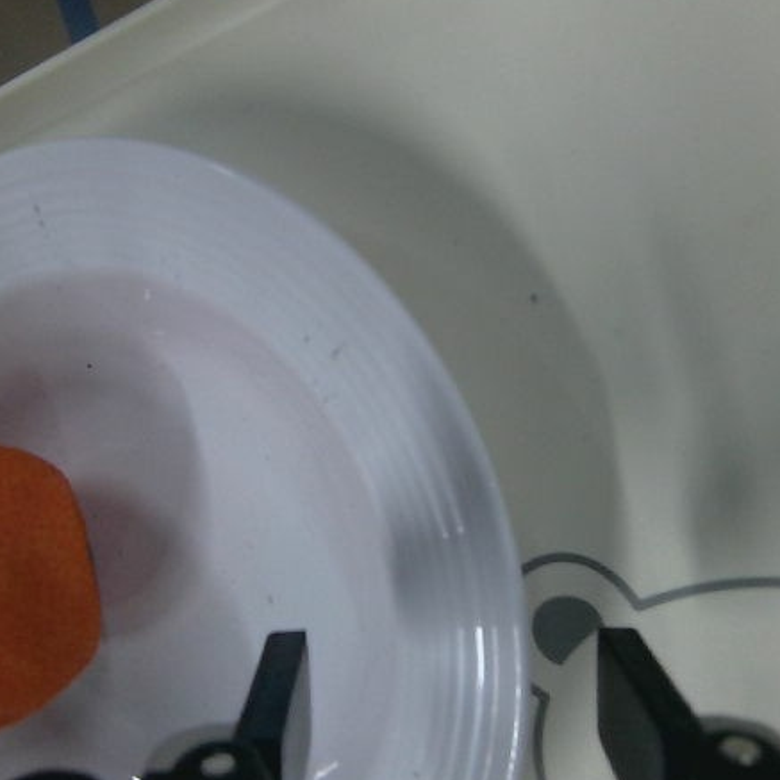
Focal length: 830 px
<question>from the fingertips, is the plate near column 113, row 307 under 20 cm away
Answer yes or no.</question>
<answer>Yes</answer>
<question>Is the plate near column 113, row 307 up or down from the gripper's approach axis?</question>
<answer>Up</answer>
